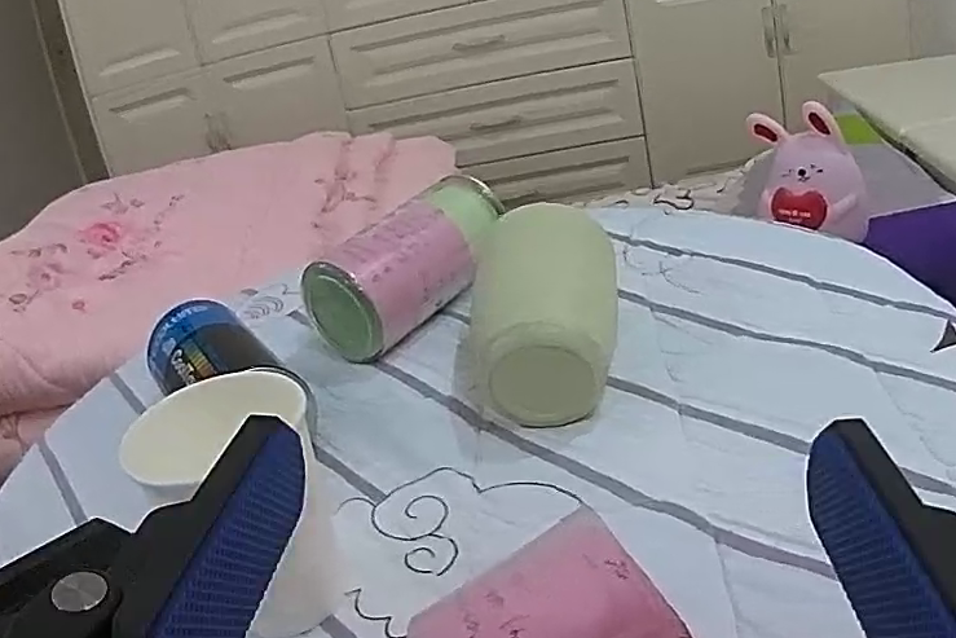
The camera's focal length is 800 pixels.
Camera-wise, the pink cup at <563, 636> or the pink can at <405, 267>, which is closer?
The pink cup
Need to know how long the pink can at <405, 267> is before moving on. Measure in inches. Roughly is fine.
6 inches
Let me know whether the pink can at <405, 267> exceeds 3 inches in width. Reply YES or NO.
NO
